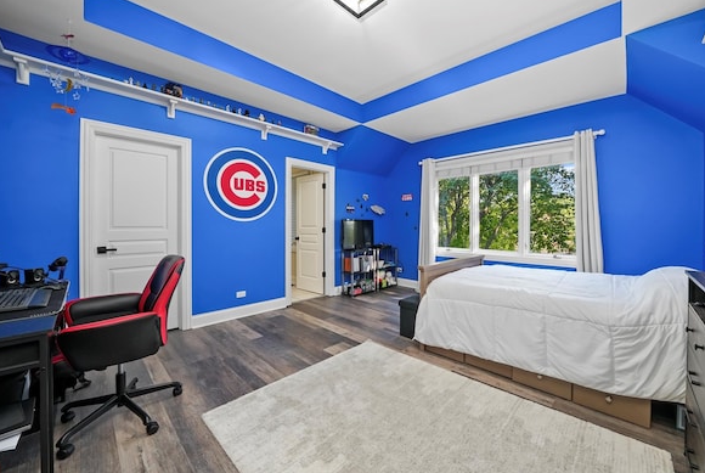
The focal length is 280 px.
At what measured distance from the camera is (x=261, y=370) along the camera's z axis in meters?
2.39

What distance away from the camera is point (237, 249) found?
374 cm

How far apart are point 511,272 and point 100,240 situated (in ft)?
13.3

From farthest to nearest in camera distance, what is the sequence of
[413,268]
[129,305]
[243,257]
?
[413,268] > [243,257] > [129,305]

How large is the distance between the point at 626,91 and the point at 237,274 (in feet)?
16.7

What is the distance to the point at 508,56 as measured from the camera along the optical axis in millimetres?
2703

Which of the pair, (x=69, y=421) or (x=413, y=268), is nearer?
(x=69, y=421)

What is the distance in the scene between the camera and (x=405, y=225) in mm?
5429

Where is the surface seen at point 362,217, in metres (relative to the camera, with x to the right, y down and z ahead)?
(0.21, -0.38, 5.34)

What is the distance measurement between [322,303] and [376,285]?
1.17 m

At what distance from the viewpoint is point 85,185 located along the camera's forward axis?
268 centimetres

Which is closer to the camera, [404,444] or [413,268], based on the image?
[404,444]

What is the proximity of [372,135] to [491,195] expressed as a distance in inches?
84.9

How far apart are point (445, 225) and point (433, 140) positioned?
60.8 inches

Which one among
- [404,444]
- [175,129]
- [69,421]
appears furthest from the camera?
[175,129]

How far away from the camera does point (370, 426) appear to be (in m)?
1.70

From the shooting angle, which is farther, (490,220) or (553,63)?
(490,220)

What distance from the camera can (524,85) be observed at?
2.96 meters

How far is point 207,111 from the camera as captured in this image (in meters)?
3.35

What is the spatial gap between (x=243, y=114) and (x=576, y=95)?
4.06 metres

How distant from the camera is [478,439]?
1.57 metres

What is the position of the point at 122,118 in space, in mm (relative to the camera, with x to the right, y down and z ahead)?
(-2275, -1176, 2857)

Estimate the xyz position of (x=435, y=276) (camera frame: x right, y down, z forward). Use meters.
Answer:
(0.85, 0.40, 2.85)
